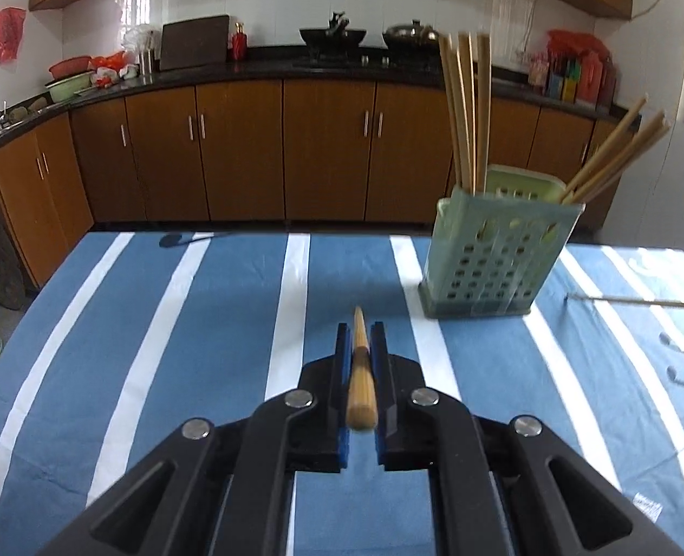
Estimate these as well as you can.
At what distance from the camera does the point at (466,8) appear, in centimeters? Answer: 134.4 centimeters
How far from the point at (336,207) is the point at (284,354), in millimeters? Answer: 1317 millimeters
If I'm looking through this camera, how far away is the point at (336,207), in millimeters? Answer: 1546 millimeters
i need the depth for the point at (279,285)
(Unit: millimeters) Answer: 362 millimeters
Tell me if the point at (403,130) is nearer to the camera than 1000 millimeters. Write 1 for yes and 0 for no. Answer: 0
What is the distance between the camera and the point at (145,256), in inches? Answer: 15.1 inches
